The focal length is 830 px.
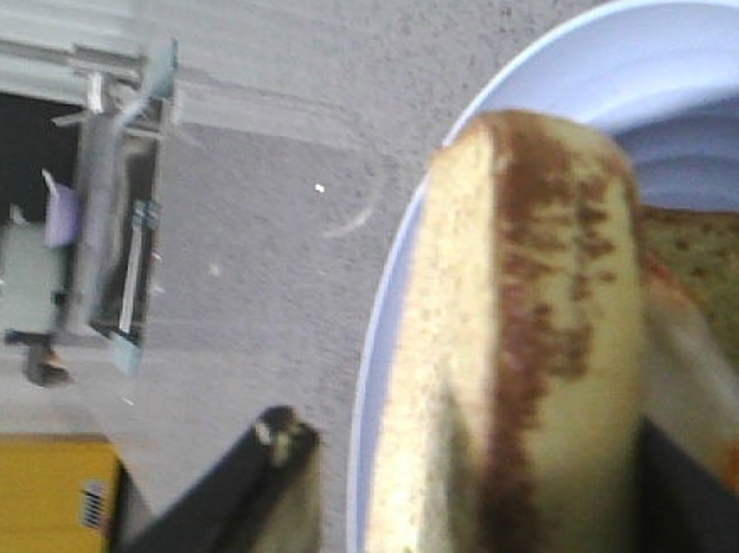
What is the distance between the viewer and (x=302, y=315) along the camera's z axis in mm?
444

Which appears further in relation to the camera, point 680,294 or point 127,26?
point 127,26

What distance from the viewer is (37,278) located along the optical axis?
5.839ft

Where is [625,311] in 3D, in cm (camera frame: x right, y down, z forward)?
(2.9, 0.4, 9.3)

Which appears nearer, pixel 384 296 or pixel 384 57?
pixel 384 296

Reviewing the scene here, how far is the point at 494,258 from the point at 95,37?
1.45m

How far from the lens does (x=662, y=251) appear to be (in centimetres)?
16.2

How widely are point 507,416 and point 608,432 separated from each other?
0.01 m

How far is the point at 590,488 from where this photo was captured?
0.09 meters

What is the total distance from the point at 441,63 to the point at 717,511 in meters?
0.27

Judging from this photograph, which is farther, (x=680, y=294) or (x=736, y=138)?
(x=736, y=138)

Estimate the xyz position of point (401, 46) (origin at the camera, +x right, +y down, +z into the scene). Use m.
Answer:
(0.014, -0.102, 0.364)

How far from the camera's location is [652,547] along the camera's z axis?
90 millimetres

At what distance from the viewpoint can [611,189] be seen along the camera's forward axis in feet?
0.32

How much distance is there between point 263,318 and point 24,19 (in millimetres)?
1097

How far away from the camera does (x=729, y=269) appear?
149mm

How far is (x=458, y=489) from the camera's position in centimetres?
9.9

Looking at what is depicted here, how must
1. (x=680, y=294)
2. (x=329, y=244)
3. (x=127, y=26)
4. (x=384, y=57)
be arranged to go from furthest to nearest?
(x=127, y=26) → (x=329, y=244) → (x=384, y=57) → (x=680, y=294)

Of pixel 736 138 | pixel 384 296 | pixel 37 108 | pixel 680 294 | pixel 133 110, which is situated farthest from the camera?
pixel 37 108

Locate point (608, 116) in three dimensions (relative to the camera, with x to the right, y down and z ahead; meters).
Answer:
(0.060, -0.040, 0.204)

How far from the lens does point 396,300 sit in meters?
0.28

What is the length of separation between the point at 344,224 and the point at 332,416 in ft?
0.30

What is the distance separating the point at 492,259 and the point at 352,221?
0.972 ft
